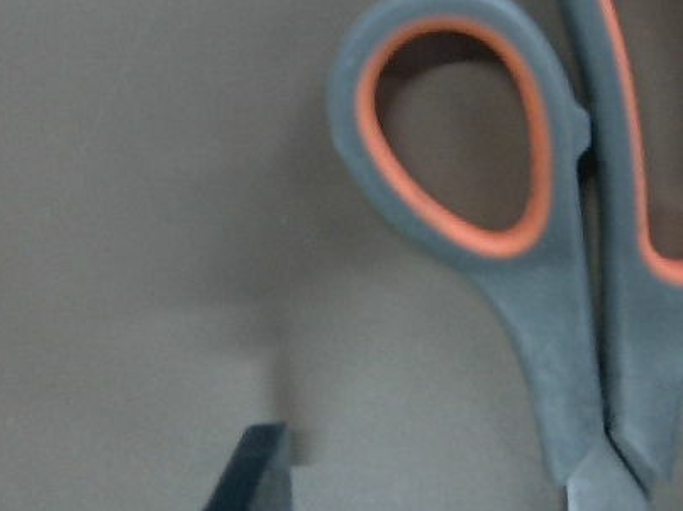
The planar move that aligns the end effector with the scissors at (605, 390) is 0.018 m to the right and 0.018 m up.
